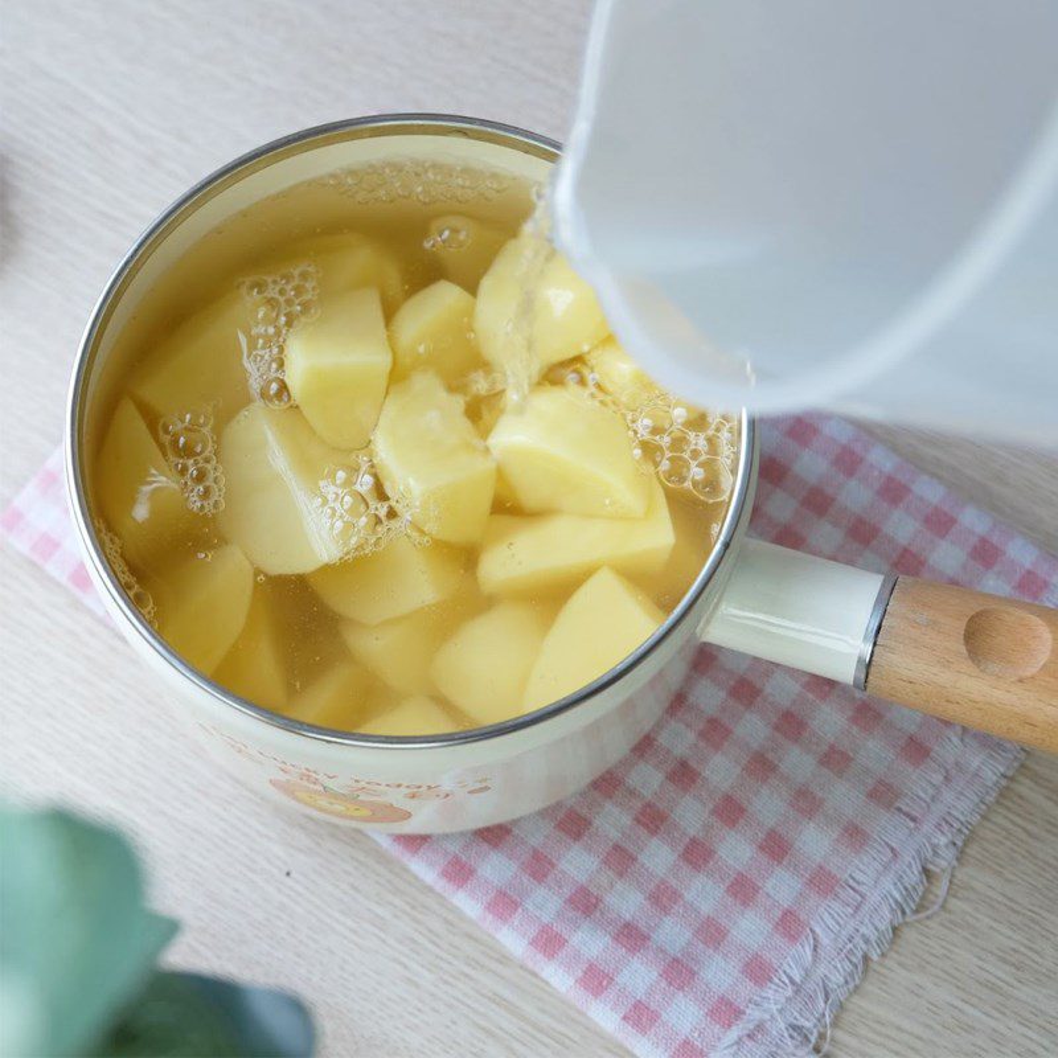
breadth of the stainless steel pot rim = 6 in
Distance (the peeled potato chunk at [573, 546], the stainless steel pot rim at [160, 643]) = 4 in
length (the peeled potato chunk at [573, 546]) = 2 in
